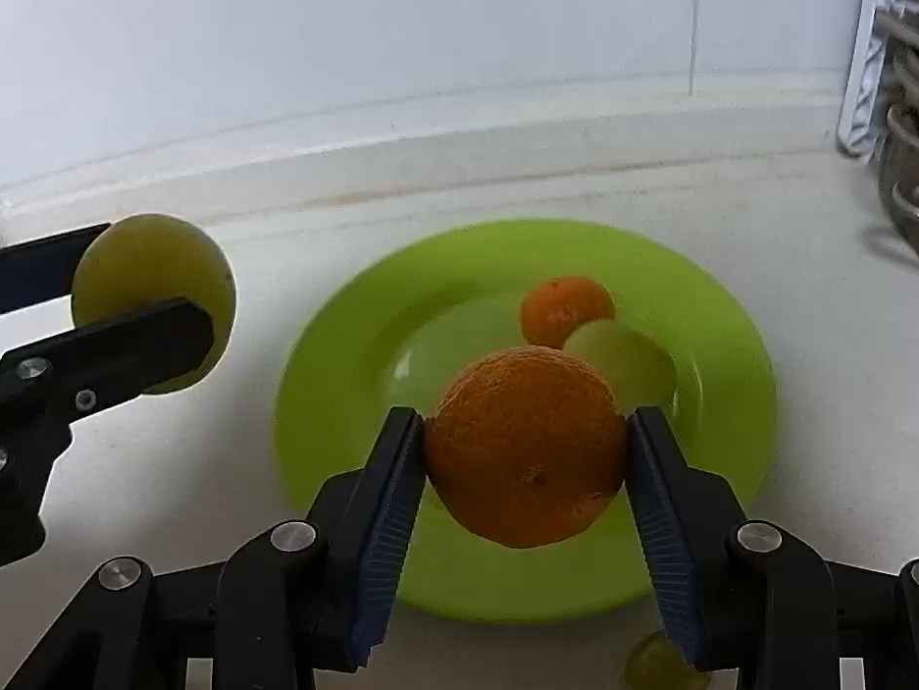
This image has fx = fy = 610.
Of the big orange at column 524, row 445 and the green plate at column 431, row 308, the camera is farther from the green plate.
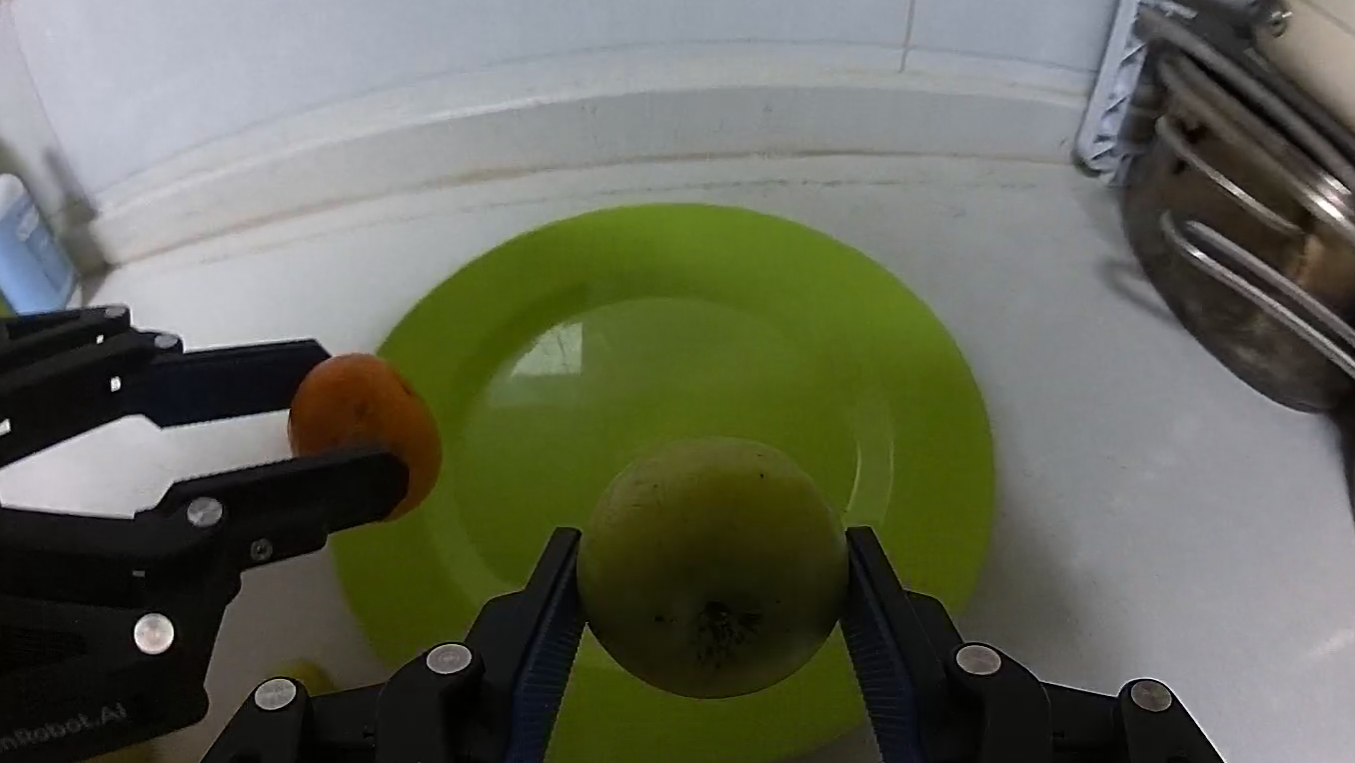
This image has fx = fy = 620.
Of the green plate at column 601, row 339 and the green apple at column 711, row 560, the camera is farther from the green plate.
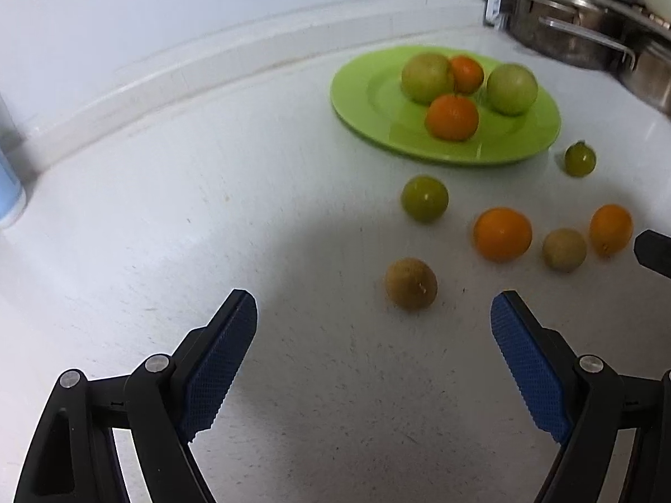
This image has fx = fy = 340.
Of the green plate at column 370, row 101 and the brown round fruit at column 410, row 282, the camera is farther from the green plate.
